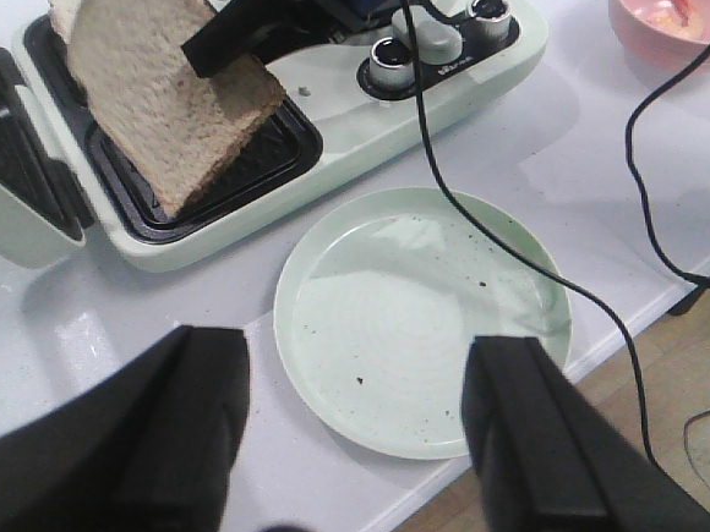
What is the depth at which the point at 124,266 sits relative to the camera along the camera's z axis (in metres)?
0.427

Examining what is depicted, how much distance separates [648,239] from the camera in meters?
0.424

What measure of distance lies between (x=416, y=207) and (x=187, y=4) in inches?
7.85

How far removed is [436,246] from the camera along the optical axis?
42.3cm

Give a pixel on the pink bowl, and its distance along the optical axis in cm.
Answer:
(653,56), 47.0 cm

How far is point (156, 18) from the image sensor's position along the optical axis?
350mm

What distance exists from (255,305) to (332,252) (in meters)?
0.064

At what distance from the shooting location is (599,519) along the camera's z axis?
0.238ft

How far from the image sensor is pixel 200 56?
1.053 ft

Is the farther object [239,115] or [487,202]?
[487,202]

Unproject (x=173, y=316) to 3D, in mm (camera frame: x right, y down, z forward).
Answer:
(-121, 33, 407)

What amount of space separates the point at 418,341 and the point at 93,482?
1.064 feet

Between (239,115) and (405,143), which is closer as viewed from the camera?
(239,115)

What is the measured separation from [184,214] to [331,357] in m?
0.129

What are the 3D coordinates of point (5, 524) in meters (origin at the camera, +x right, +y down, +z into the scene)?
(-0.035, 0.026, 0.062)

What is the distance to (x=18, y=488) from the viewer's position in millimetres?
68

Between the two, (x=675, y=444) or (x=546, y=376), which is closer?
(x=546, y=376)

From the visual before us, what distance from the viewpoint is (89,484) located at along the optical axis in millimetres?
73
